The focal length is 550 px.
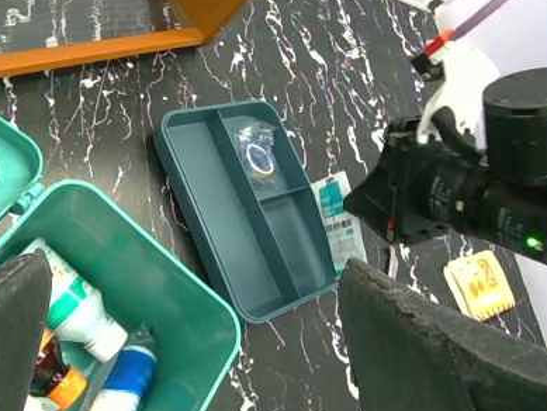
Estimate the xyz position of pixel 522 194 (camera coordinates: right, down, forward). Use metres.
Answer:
(0.156, -0.007, 0.372)

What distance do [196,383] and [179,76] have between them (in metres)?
0.341

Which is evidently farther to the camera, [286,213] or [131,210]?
[286,213]

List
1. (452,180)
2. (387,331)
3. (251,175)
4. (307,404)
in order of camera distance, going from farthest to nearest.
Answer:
(251,175)
(307,404)
(452,180)
(387,331)

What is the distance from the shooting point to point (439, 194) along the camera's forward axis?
41.8 centimetres

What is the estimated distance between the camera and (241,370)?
49.4 centimetres

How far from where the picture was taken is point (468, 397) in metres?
0.082

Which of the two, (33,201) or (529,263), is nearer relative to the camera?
(33,201)

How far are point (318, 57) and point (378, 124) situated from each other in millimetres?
123

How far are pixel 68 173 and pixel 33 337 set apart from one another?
352 millimetres

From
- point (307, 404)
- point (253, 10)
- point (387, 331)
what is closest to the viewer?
point (387, 331)

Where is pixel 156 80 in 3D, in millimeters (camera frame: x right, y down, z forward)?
(-120, -129, 557)

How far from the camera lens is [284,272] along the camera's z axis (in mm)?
544

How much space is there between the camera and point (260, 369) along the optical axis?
1.665 feet

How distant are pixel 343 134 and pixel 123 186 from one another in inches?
12.84

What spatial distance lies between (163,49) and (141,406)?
347 millimetres

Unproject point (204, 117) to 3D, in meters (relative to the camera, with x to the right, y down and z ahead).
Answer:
(-0.071, -0.091, 0.563)

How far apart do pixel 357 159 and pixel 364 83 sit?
5.30 inches

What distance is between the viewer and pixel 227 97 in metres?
0.610

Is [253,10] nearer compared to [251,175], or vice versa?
[251,175]

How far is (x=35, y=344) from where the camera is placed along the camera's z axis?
13.4cm

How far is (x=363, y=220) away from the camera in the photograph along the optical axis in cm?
51.3

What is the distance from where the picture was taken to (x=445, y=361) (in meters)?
0.089
